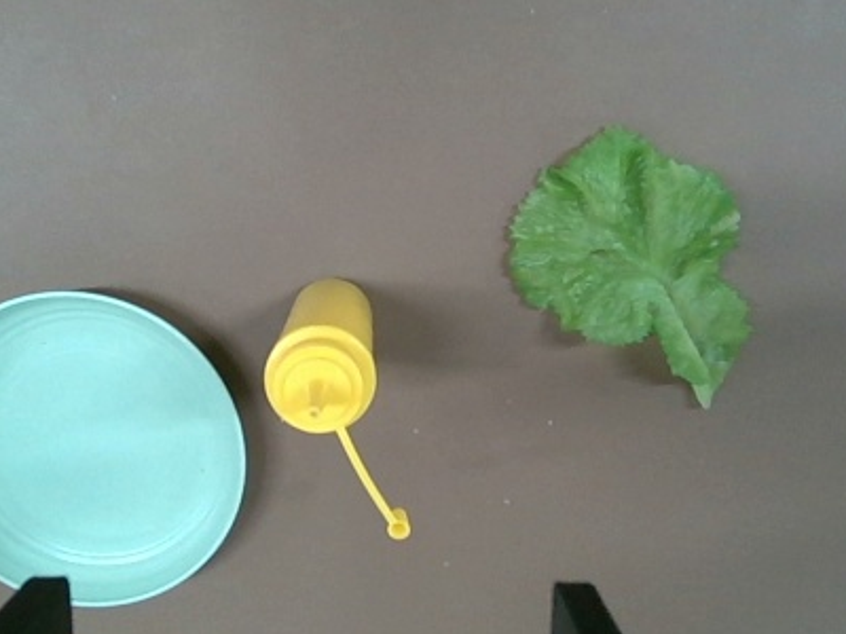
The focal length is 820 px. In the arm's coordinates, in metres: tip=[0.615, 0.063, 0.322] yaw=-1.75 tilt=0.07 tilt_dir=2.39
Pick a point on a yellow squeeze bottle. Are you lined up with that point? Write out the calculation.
Yellow squeeze bottle: at (318, 368)
Spot straight below the gripper: (360, 369)
Error right in the image ≈ -0.017 m
Error up in the image ≈ 0.002 m
Image right, in the arm's axes = (cos(yaw), sin(yaw)) = (cos(-1.75), sin(-1.75)) = (-0.178, -0.984)
Image up, in the arm's axes = (-sin(yaw), cos(yaw)) = (0.984, -0.178)
Move = error right * image right + error up * image up = -0.017 * (-0.178, -0.984) + 0.002 * (0.984, -0.178) = (0.005, 0.016) m
Target = tip + move = (0.615, 0.063) + (0.005, 0.016) = (0.620, 0.079) m
Length of the move = sqrt(0.005^2 + 0.016^2) = 0.017 m
Lined up (within 0.02 m)? 0.017 < 0.02, so yes
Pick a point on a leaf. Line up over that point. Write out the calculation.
Leaf: at (624, 231)
Spot straight below the gripper: (360, 369)
Error right in the image ≈ 0.143 m
Error up in the image ≈ 0.044 m
Image right, in the arm's axes = (cos(yaw), sin(yaw)) = (cos(-1.75), sin(-1.75)) = (-0.178, -0.984)
Image up, in the arm's axes = (-sin(yaw), cos(yaw)) = (0.984, -0.178)
Move = error right * image right + error up * image up = 0.143 * (-0.178, -0.984) + 0.044 * (0.984, -0.178) = (0.018, -0.149) m
Target = tip + move = (0.615, 0.063) + (0.018, -0.149) = (0.633, -0.086) m
Length of the move = sqrt(0.018^2 + (-0.149)^2) = 0.150 m
Already lined up (within 0.02 m)? 0.150 >= 0.02, so no
